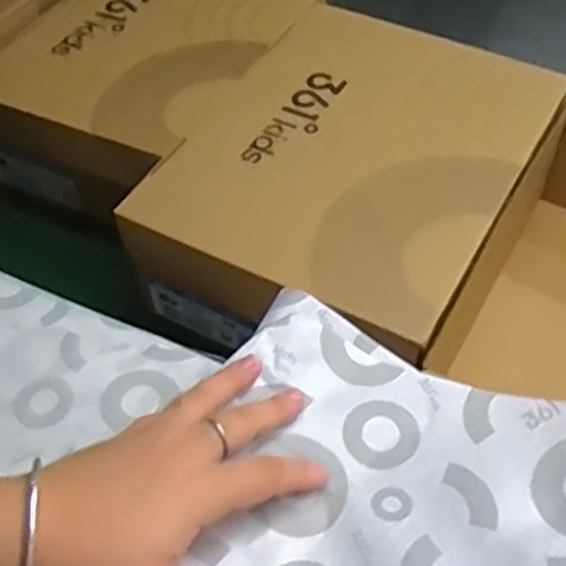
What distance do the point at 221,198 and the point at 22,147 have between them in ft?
0.74

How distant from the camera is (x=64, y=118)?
62.9 centimetres

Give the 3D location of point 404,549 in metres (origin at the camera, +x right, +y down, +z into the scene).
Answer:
(0.051, 0.111, 0.329)

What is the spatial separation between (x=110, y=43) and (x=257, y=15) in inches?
5.47

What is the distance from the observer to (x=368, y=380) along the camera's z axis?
0.39m

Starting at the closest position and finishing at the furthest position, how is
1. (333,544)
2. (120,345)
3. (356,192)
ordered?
(333,544) → (120,345) → (356,192)

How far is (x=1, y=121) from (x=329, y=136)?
0.945 feet

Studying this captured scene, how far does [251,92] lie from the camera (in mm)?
630

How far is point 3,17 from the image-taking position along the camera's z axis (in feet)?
2.32

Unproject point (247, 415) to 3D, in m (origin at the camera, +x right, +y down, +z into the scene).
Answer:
(-0.016, 0.060, 0.350)

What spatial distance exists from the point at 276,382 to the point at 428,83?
1.115 ft

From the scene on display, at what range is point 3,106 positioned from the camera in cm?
64.2

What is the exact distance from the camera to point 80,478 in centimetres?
30.8

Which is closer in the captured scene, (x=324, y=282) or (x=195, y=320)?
(x=324, y=282)

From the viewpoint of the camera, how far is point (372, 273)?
0.52 metres

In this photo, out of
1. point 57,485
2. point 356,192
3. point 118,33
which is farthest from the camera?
point 118,33

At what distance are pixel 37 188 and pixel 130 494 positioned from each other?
47.1 cm

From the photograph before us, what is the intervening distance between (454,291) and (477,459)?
172 mm

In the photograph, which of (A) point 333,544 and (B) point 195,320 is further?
(B) point 195,320

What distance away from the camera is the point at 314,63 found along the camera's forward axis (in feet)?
2.10

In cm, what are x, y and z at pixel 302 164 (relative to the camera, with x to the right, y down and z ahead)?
(1.5, -9.0, 58.4)

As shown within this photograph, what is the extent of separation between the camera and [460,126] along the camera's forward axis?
0.59 m

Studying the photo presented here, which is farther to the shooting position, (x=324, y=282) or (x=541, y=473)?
(x=324, y=282)
